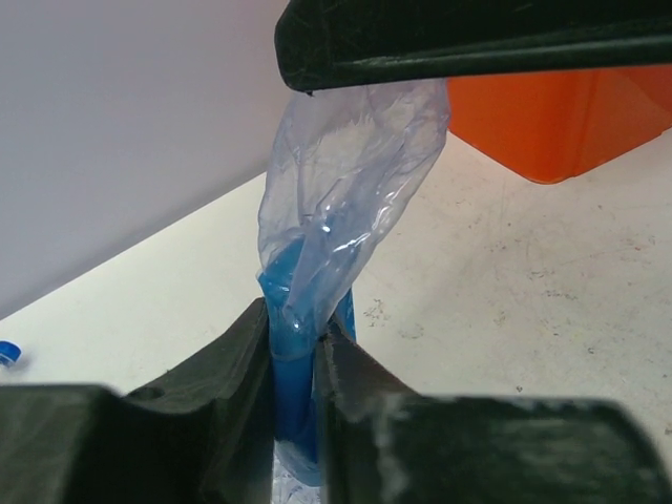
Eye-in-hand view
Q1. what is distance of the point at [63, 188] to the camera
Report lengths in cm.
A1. Estimated at 57.7 cm.

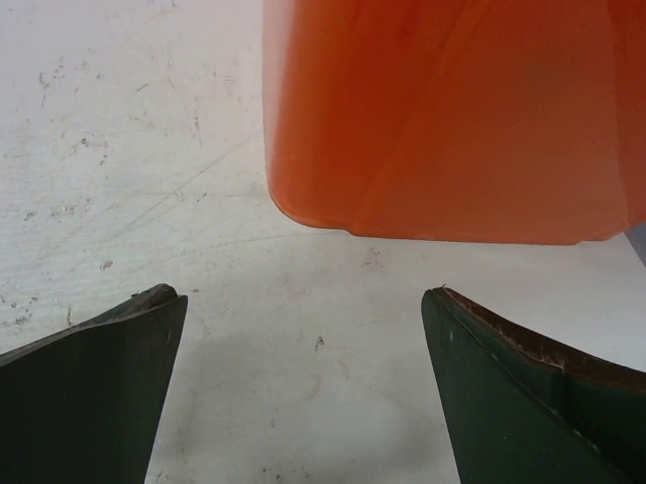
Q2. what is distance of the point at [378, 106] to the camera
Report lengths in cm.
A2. Estimated at 15.2 cm.

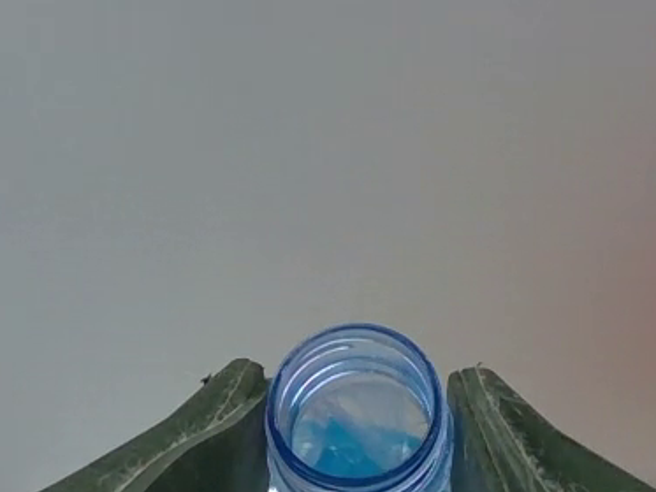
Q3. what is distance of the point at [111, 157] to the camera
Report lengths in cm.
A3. Estimated at 74.6 cm.

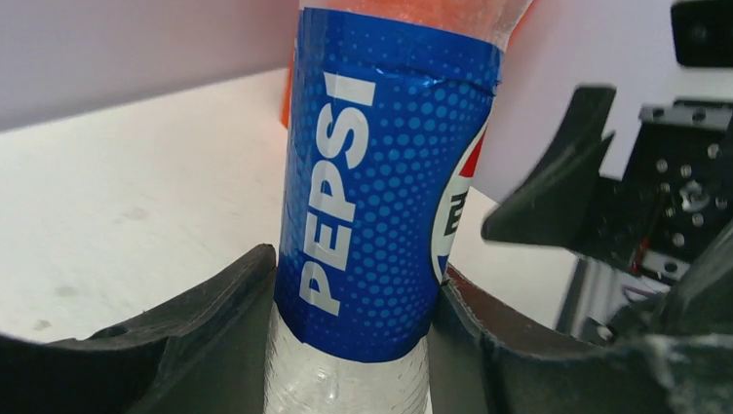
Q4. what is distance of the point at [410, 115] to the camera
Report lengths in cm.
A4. Estimated at 8.1 cm.

